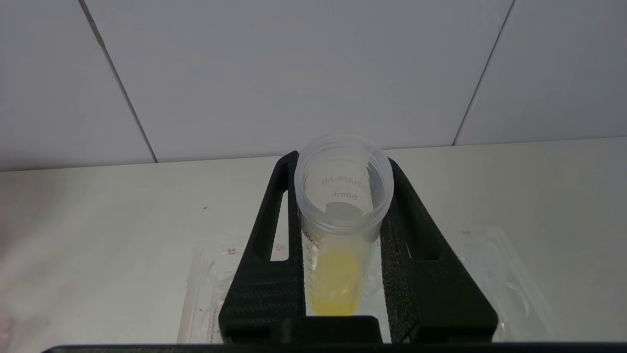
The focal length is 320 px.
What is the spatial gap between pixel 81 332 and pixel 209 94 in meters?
0.252

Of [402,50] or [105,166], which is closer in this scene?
[402,50]

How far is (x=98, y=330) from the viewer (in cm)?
26.7

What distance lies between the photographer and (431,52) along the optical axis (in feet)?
1.108

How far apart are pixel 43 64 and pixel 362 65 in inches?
12.68

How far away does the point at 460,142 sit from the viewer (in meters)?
0.438

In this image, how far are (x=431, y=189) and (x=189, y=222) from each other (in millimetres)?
283

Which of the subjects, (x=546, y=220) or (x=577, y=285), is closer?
(x=577, y=285)

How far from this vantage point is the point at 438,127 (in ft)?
1.364

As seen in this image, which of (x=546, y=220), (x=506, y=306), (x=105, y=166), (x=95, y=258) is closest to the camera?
(x=506, y=306)

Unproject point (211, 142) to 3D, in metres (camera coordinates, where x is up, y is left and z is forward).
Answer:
(0.040, 0.124, 0.399)

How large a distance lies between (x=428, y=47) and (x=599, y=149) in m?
0.312

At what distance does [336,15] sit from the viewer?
30.3cm

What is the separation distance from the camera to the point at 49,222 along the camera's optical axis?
34.3 centimetres

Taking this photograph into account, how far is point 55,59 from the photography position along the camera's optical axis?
30.7 cm

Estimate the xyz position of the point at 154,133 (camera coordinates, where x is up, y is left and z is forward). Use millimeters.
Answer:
(49, 189, 381)

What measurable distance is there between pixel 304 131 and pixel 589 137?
0.413 meters

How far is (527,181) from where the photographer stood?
1.284 feet

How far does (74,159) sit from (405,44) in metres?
0.422

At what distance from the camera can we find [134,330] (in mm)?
267

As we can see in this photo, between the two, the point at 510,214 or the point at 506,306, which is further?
the point at 510,214

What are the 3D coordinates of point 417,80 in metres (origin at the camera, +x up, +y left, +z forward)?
(0.107, -0.122, 0.361)

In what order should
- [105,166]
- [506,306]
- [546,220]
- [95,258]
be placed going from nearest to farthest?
1. [506,306]
2. [95,258]
3. [546,220]
4. [105,166]
